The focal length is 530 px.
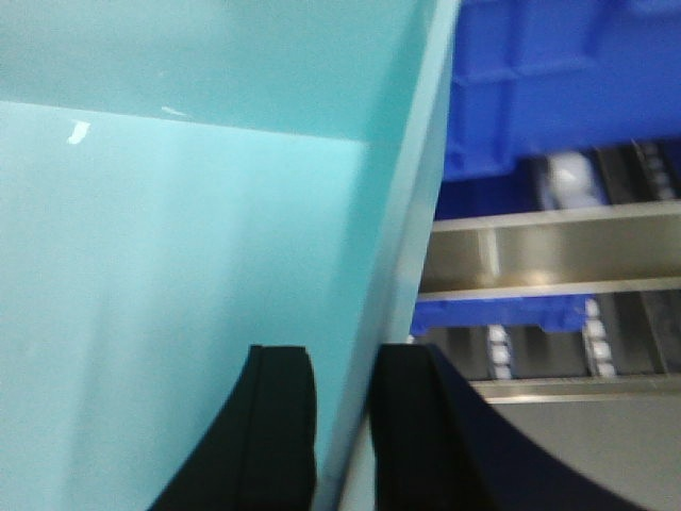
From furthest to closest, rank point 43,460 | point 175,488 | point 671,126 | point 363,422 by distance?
point 671,126, point 43,460, point 363,422, point 175,488

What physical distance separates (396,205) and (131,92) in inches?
6.81

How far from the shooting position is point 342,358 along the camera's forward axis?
22.4cm

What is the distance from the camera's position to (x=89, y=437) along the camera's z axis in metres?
0.217

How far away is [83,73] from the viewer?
0.248 metres

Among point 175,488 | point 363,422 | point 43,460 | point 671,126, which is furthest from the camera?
point 671,126

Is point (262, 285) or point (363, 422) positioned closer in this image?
point (363, 422)

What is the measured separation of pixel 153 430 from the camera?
221mm

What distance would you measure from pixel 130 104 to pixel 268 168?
75mm

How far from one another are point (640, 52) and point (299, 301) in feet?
0.730

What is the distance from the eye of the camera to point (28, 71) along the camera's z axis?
0.817 feet

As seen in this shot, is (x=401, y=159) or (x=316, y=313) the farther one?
(x=316, y=313)

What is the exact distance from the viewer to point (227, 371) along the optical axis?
0.731ft

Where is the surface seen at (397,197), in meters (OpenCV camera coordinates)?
(0.015, -0.010, 0.135)

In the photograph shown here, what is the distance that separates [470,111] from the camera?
0.315 metres

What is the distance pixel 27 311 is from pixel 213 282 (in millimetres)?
79

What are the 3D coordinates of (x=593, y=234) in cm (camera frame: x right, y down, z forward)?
(16.8, -0.2, 35.1)

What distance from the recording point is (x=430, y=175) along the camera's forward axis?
187 millimetres

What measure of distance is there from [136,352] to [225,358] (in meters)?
0.036

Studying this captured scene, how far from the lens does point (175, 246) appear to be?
0.224 metres

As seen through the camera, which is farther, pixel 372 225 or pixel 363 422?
pixel 372 225

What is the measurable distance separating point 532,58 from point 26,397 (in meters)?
0.290

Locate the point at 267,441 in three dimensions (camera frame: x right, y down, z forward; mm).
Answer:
(-11, 31, 80)
